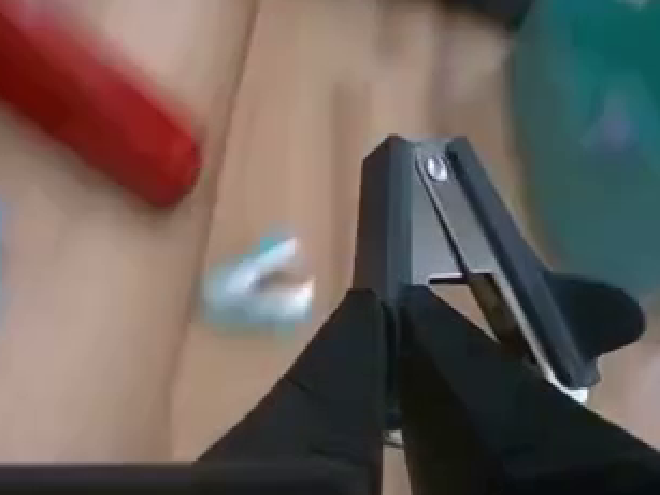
As far as I can tell, the dark staple remover at column 476, row 263 is 13 centimeters from the camera.
The distance between the camera and pixel column 330, row 229 comes out to 41 centimeters.
Depth-wise, of pixel column 9, row 394 and pixel column 155, row 119, the nearer is pixel column 9, row 394.
The range from the camera to pixel column 265, row 151 is 42 centimeters.
In this image, the depth of pixel column 368, row 74 is roughly 50 centimeters.
The distance from the camera to pixel column 104, row 100 is 34 centimeters.
Measured in 3D, the distance from pixel column 194, row 332 to pixel column 368, row 74 is 25 centimeters.
The depth at pixel column 194, row 332 is 35 centimeters.
